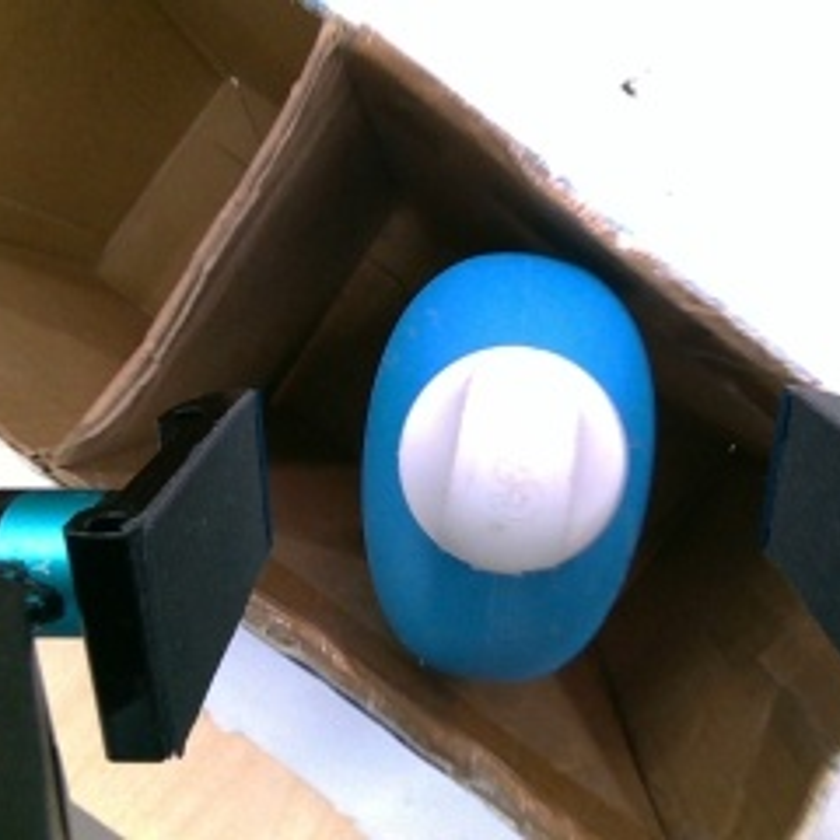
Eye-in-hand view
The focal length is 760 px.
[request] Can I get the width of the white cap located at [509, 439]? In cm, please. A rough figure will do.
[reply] 3 centimeters
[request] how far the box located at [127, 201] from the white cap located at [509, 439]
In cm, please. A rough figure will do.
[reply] 25 centimeters
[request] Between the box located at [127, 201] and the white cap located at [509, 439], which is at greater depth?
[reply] the box
